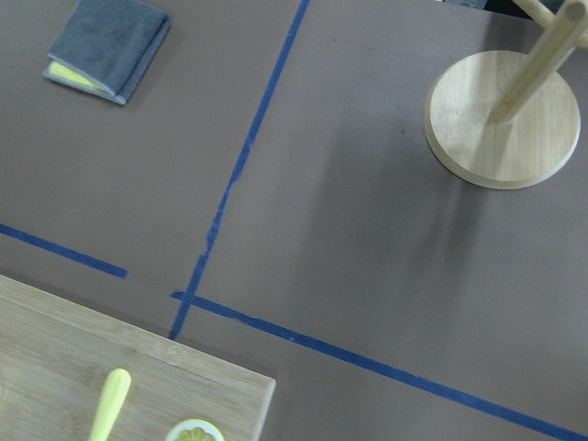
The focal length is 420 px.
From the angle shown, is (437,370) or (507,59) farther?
(507,59)

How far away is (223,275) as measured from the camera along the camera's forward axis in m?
0.43

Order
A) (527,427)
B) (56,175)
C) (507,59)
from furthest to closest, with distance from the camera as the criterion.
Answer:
(56,175) > (507,59) > (527,427)

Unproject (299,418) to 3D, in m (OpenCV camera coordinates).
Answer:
(0.004, 0.184, 0.391)

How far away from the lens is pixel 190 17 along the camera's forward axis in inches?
20.30

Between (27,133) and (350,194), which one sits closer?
(350,194)

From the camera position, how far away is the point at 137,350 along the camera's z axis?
40.9 centimetres

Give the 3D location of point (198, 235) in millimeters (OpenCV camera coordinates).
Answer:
(-101, 17, 446)

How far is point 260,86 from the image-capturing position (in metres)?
0.48

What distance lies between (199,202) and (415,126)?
243mm

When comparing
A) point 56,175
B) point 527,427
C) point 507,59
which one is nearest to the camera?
point 527,427

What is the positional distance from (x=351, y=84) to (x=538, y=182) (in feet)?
0.71

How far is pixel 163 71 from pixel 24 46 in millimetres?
195

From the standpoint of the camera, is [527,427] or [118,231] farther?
[118,231]

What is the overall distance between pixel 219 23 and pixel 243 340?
14.47 inches

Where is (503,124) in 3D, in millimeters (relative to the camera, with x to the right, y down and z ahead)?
(210, -95, 427)

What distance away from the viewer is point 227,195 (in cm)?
45.4

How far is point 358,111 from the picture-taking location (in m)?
0.46

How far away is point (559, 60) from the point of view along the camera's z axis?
0.33m

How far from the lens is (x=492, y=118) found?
42.9cm

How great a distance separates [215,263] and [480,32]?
1.254 feet

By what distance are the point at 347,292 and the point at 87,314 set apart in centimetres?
26.0

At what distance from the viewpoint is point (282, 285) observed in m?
0.42
